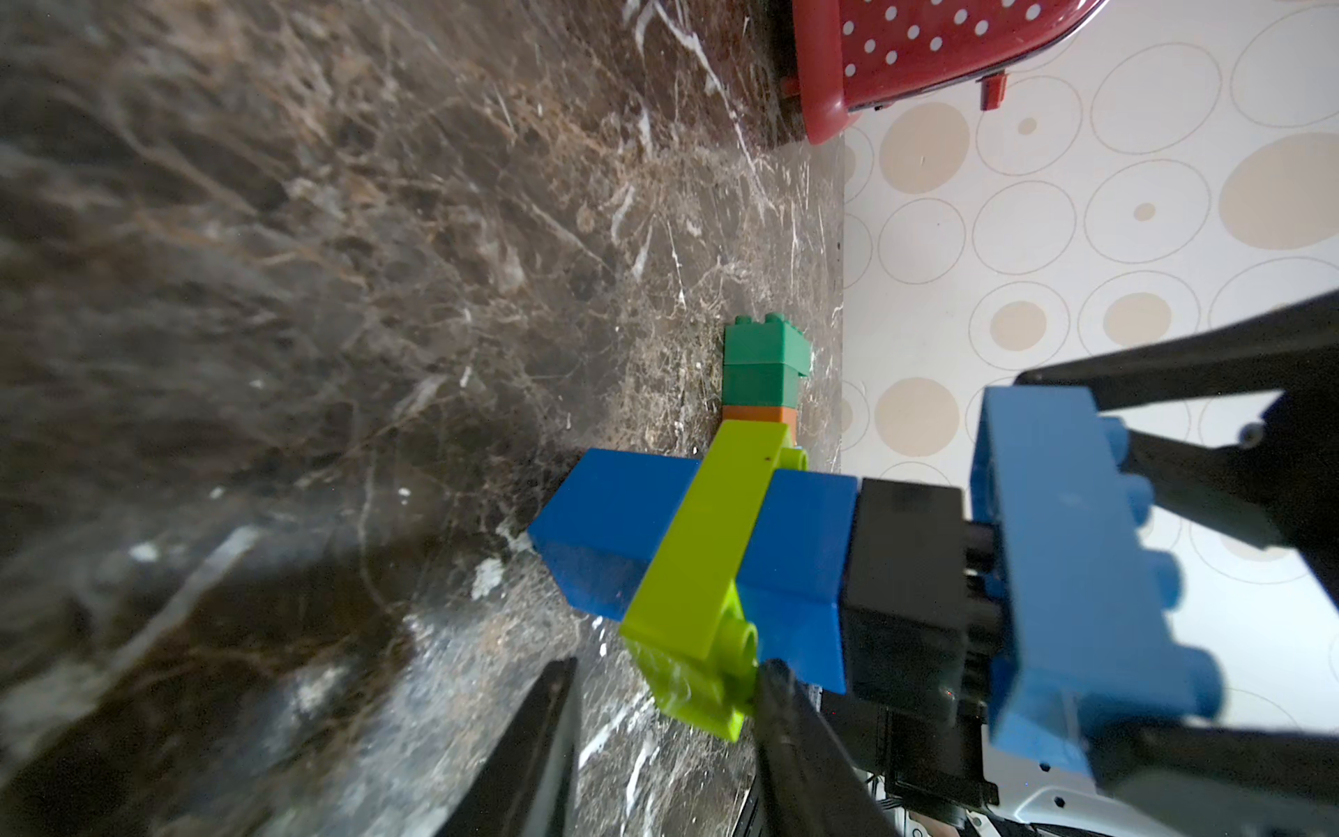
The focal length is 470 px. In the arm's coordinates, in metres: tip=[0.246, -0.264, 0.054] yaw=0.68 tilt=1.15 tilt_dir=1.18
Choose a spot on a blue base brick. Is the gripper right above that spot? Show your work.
Blue base brick: pixel (788, 579)
Spot straight below the gripper: (663, 683)
Error right in the image ≈ 0.007 m
Error up in the image ≈ 0.021 m
Image right, in the arm's axes = (cos(yaw), sin(yaw)) = (cos(0.68), sin(0.68)) = (0.778, 0.629)
Image up, in the arm's axes = (-sin(yaw), cos(yaw)) = (-0.629, 0.778)
Move = error right · image right + error up · image up = 0.007 · (0.778, 0.629) + 0.021 · (-0.629, 0.778) = (-0.008, 0.021) m
New position = tip + move = (0.246, -0.264) + (-0.008, 0.021) = (0.238, -0.243) m
Length of the move = √((-0.008)² + 0.021²) = 0.022 m
Lined up (within 0.02 m)? 0.022 ≥ 0.02, so no
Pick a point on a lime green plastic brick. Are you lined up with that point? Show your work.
Lime green plastic brick: pixel (690, 637)
Spot straight below the gripper: (663, 683)
Error right in the image ≈ -0.004 m
Error up in the image ≈ 0.012 m
Image right, in the arm's axes = (cos(yaw), sin(yaw)) = (cos(0.68), sin(0.68)) = (0.778, 0.629)
Image up, in the arm's axes = (-sin(yaw), cos(yaw)) = (-0.629, 0.778)
Move = error right · image right + error up · image up = -0.004 · (0.778, 0.629) + 0.012 · (-0.629, 0.778) = (-0.011, 0.007) m
New position = tip + move = (0.246, -0.264) + (-0.011, 0.007) = (0.235, -0.257) m
Length of the move = √((-0.011)² + 0.007²) = 0.013 m
Lined up (within 0.02 m)? 0.013 < 0.02, so yes
